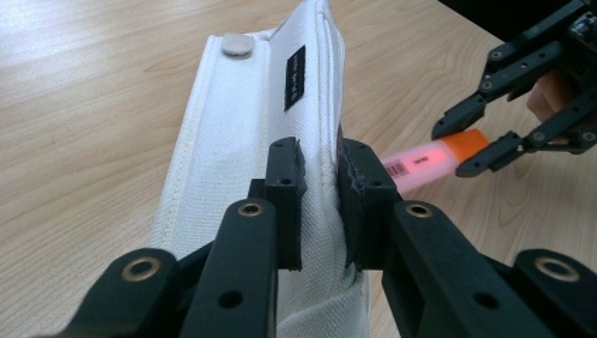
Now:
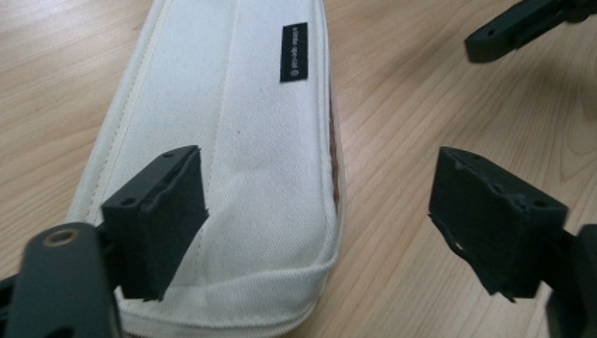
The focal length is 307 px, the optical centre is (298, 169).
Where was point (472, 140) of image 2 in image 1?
[434, 190]
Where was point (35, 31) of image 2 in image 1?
[49, 66]
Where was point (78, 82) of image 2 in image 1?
[92, 118]
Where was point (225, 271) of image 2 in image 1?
hidden
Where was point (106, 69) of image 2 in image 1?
[119, 108]
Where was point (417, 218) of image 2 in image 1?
hidden
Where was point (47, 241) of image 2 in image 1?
on the gripper
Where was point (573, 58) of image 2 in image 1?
[505, 126]
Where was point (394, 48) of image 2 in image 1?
[371, 107]
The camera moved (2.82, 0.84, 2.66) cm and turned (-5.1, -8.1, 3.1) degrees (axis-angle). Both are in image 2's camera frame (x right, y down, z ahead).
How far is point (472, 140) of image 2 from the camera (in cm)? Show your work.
Same point in image 1: (434, 190)
Lens distortion: small
Without the rotation = (434, 190) rotated by (5.1, 8.1, -3.1) degrees = (490, 154)
Disparity in x = 490 - 472 = 18 px
Pixels from centre = 490 - 298 = 192 px
Depth = (focal length * move right - pixels from centre * move ahead) / disparity = (307 * 2.82 - 192 * 2.66) / 18 = (865.74 - 510.72) / 18 = 355.02 / 18 = 19.7 cm
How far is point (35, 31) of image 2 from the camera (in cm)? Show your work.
Same point in image 1: (49, 66)
Lens distortion: small
Without the rotation = (49, 66) rotated by (5.1, 8.1, -3.1) degrees = (102, 58)
Disparity in x = 102 - 35 = 67 px
Pixels from centre = 102 - 298 = -196 px
Depth = (focal length * move right - pixels from centre * move ahead) / disparity = (307 * 2.82 - (-196) * 2.66) / 67 = (865.74 - (-521.36)) / 67 = 1387.1 / 67 = 20.7 cm
